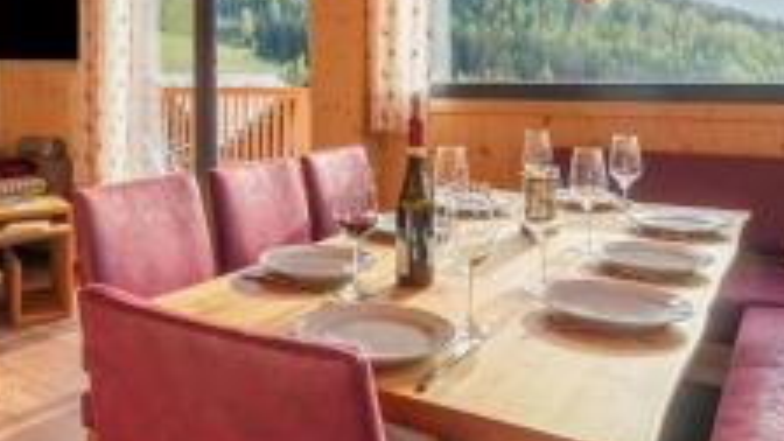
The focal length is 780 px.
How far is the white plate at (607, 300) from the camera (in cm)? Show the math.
Edge pixels: (541, 294), (691, 315)
Real size ≈ 28.2 cm
Apparent size = sqrt((691 - 541)^2 + (315 - 294)^2) = 151 px
Depth = focal length * real size / apparent size = 780 * 28.2 / 151 = 145.7 cm
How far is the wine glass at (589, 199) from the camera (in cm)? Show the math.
Edge pixels: (587, 145), (592, 253)
Real size ≈ 28.1 cm
Apparent size = sqrt((592 - 587)^2 + (253 - 145)^2) = 108 px
Depth = focal length * real size / apparent size = 780 * 28.1 / 108 = 202.9 cm
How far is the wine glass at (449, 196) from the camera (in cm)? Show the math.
Edge pixels: (450, 145), (450, 244)
Real size ≈ 25.6 cm
Apparent size = 244 - 145 = 99 px
Depth = focal length * real size / apparent size = 780 * 25.6 / 99 = 201.7 cm
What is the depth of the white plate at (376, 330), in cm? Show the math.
Edge pixels: (306, 314), (446, 350)
Real size ≈ 24.3 cm
Apparent size = sqrt((446 - 306)^2 + (350 - 314)^2) = 145 px
Depth = focal length * real size / apparent size = 780 * 24.3 / 145 = 130.7 cm
